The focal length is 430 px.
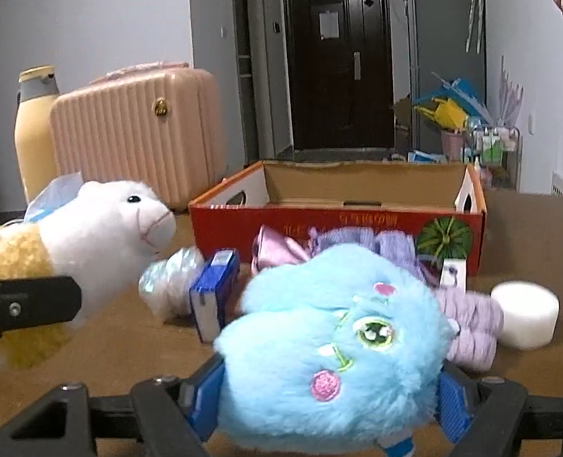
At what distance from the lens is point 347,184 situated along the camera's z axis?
2.103ft

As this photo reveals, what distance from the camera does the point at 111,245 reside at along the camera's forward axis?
6.90 inches

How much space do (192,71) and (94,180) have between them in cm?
25.3

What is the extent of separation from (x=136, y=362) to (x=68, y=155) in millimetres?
517

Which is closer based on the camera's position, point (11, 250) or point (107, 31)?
point (11, 250)

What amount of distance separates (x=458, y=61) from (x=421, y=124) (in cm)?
54.4

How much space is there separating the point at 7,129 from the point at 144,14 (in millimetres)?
1790

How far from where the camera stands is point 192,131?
0.661m

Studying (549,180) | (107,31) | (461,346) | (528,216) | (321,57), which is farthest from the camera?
(321,57)

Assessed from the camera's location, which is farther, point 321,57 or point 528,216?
point 321,57

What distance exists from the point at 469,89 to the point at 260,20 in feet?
7.785

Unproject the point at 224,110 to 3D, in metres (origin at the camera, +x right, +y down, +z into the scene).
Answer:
(-0.459, -0.925, 3.296)

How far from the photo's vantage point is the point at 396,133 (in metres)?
4.547

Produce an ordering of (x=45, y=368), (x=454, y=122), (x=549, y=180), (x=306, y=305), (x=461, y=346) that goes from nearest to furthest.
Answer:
(x=306, y=305), (x=461, y=346), (x=45, y=368), (x=549, y=180), (x=454, y=122)

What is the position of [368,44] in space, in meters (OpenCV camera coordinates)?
(0.901, -2.025, 4.370)

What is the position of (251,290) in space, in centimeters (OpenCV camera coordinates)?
(-1.1, 2.2, 15.6)

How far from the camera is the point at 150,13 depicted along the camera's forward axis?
104.93 inches

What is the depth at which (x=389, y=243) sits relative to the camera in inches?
11.85

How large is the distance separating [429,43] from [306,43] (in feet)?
7.003

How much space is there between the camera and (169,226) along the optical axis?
7.53 inches

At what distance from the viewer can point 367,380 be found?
0.107 meters

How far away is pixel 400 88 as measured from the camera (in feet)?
14.634

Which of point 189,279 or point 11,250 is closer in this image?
point 11,250
